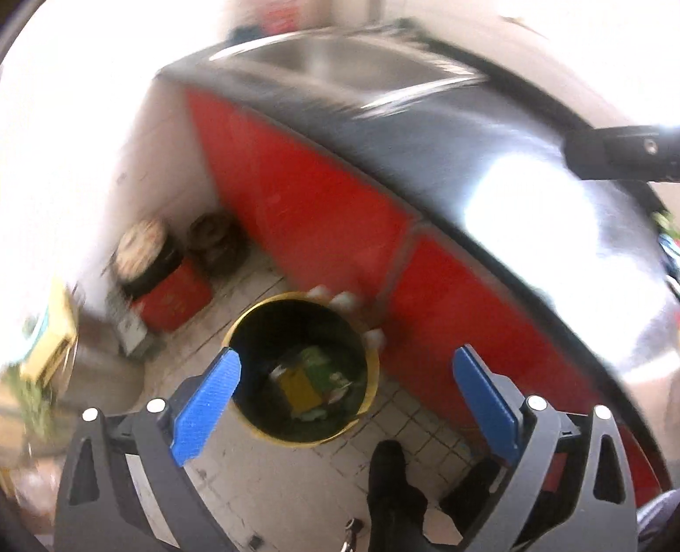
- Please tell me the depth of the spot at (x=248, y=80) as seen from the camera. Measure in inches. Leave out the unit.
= 12.1
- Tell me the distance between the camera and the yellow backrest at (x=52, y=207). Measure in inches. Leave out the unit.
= not visible
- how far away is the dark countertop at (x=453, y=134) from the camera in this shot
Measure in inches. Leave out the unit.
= 9.8
